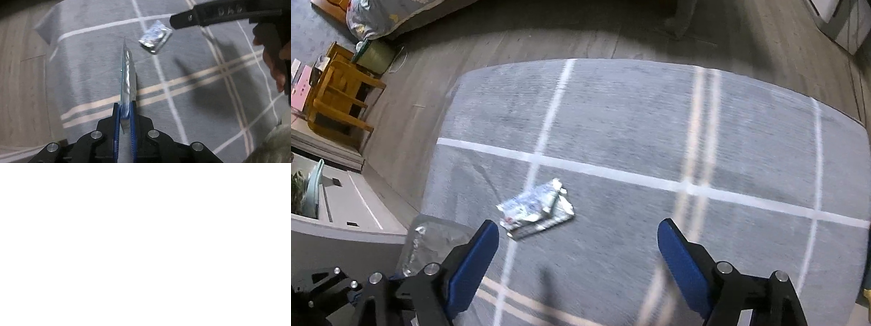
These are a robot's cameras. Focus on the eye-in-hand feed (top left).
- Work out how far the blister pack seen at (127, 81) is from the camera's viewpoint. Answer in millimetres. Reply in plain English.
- From the viewpoint of this photo, the blister pack seen at (127, 81) is 126 mm away.
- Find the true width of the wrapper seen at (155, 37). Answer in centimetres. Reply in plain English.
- To grasp the wrapper seen at (155, 37), the gripper must open about 3.7 cm.
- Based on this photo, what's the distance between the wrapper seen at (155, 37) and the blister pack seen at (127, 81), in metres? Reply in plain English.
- As the crow flies, the wrapper seen at (155, 37) to the blister pack seen at (127, 81) is 0.124 m.
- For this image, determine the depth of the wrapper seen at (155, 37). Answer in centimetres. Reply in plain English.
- From the viewpoint of this photo, the wrapper seen at (155, 37) is 22.2 cm away.
